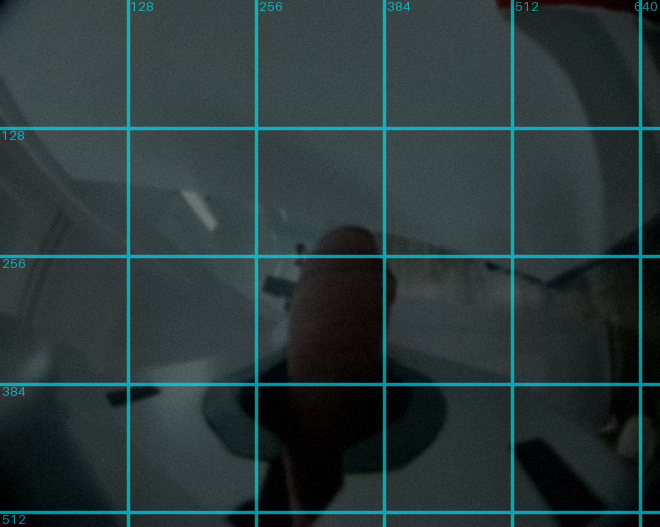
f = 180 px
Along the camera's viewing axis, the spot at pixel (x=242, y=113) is 179 mm out.
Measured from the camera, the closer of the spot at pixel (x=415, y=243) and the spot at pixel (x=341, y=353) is the spot at pixel (x=341, y=353).
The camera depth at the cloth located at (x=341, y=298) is 71 mm.
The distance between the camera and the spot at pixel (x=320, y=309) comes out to 72 mm.
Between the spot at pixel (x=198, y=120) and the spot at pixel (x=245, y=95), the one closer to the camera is the spot at pixel (x=245, y=95).
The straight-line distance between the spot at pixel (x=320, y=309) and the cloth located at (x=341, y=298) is 10 mm.
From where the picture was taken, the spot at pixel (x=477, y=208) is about 244 mm away.
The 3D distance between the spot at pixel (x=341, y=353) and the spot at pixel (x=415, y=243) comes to 1817 mm.
